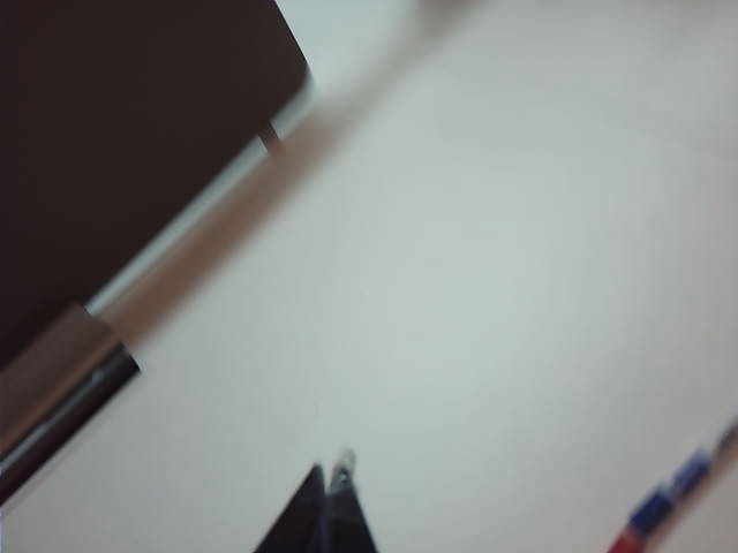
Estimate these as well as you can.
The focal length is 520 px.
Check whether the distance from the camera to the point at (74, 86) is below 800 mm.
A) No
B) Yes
B)
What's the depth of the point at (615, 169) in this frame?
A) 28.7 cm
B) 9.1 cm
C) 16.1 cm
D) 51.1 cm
D)
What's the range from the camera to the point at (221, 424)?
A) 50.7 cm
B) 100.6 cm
A)
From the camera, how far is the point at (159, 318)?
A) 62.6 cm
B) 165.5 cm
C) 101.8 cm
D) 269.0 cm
A)
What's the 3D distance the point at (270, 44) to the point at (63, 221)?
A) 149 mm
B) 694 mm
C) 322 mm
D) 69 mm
C)
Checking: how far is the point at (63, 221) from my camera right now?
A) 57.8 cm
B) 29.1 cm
A)
